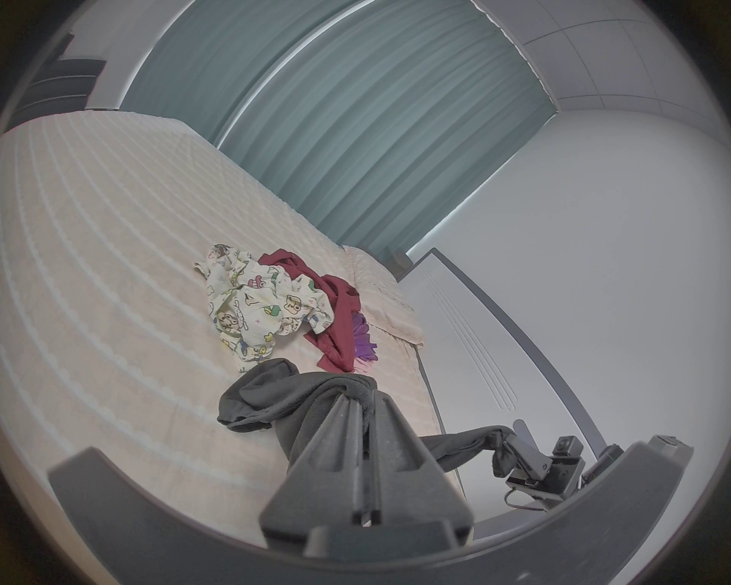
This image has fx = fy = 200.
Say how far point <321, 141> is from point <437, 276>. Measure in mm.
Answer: Roughly 1254 mm.
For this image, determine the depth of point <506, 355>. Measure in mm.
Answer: Approximately 593 mm.
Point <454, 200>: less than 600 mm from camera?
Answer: Nope.
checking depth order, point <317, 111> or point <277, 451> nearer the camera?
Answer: Going with point <277, 451>.
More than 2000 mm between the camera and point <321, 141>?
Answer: Nope.
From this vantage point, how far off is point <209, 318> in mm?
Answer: About 323 mm from the camera.
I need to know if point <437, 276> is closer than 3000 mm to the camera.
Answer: Yep.
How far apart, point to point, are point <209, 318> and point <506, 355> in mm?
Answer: My estimate is 873 mm.
